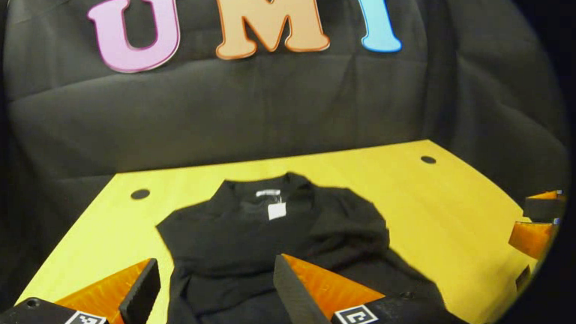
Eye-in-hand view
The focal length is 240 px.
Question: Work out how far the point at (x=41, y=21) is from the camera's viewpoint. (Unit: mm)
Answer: 304

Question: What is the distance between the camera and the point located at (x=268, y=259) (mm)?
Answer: 283

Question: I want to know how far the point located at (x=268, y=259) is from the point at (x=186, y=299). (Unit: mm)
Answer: 120

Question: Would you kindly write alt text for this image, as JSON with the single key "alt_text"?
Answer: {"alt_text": "A black garment laid on a yellow table in front of a black backdrop with colourful letters, with orange and black gripper fingers in the foreground."}

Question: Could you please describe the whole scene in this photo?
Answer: A dark garment with a small white tag near its collar lies on a yellow tabletop, with black fabric hanging behind it. Colourful letters are fixed to the backdrop at the top of the view. Gripper parts in black and orange, some with black-and-white square markers, reach in at the edges.

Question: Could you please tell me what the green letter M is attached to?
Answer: The M is orange-brown, not green; it's on the black backdrop.

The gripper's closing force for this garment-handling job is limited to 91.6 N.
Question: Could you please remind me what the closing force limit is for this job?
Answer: 91.6 N

